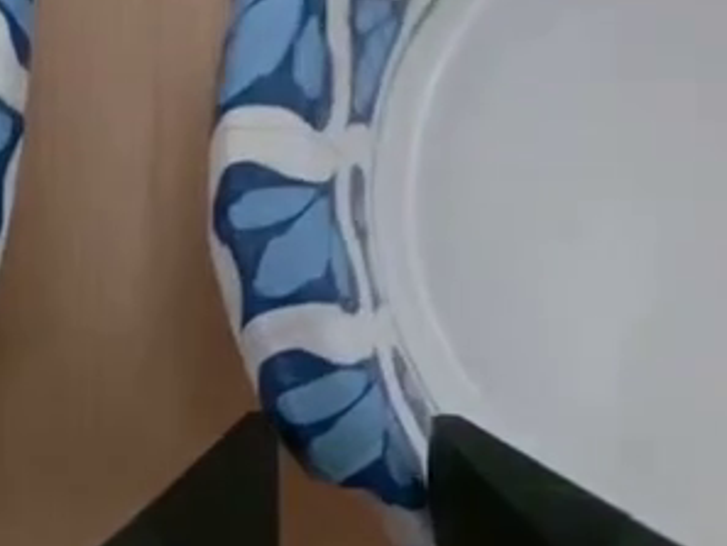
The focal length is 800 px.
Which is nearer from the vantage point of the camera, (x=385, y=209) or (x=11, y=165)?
(x=11, y=165)

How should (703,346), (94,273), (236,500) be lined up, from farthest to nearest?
(703,346) > (94,273) > (236,500)

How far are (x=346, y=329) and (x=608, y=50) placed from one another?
0.311 feet

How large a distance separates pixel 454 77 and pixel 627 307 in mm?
54

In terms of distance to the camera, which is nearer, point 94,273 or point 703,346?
point 94,273

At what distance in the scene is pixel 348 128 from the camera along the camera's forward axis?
0.119 m

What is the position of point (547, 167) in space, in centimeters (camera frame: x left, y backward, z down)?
(-3.4, -15.6, -2.0)

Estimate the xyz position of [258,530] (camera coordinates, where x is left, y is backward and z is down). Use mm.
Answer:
(12, -86, 29)

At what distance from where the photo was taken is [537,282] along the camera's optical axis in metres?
0.151

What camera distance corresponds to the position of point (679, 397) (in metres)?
0.156

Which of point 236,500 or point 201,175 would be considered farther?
point 201,175

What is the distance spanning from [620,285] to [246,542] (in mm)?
100

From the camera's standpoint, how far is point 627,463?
0.150 metres

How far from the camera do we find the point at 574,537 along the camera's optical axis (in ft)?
0.239

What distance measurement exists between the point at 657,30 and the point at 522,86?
32 millimetres

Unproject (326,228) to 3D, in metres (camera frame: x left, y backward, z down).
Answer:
(0.005, -0.101, -0.005)

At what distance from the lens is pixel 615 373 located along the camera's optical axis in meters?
0.153

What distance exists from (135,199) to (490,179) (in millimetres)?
66

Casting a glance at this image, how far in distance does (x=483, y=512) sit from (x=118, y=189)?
90mm

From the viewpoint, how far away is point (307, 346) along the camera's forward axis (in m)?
0.097

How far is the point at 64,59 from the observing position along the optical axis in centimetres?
14.2

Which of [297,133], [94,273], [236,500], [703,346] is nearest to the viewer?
[236,500]

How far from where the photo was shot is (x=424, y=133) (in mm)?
148
